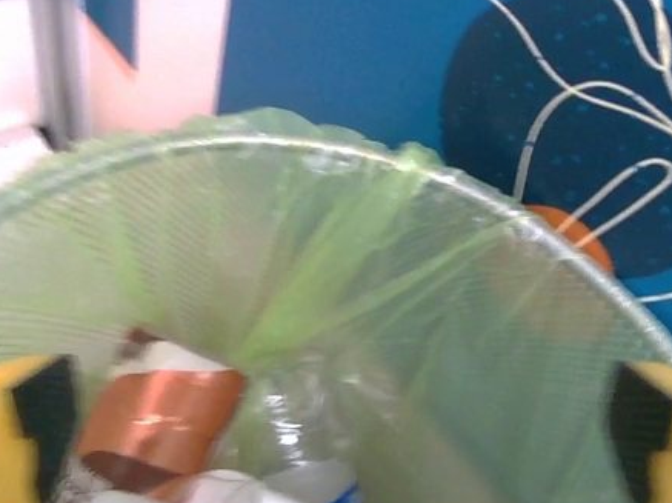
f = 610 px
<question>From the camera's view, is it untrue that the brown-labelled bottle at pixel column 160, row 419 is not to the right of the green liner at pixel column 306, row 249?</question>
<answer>No.</answer>
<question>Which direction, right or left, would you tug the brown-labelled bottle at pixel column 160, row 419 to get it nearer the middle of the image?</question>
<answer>Right.</answer>
